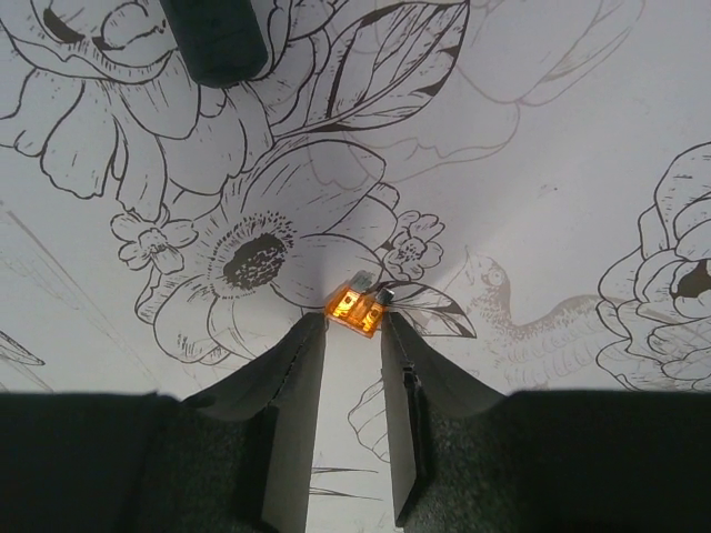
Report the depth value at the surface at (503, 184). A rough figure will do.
13 centimetres
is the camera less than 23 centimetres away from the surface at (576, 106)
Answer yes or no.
yes
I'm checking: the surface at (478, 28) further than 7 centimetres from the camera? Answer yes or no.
yes
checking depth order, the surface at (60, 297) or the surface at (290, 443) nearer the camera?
the surface at (290, 443)
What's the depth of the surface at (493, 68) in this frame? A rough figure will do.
11 centimetres
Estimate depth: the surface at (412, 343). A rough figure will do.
11 centimetres
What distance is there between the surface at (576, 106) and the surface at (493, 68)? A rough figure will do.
3 centimetres
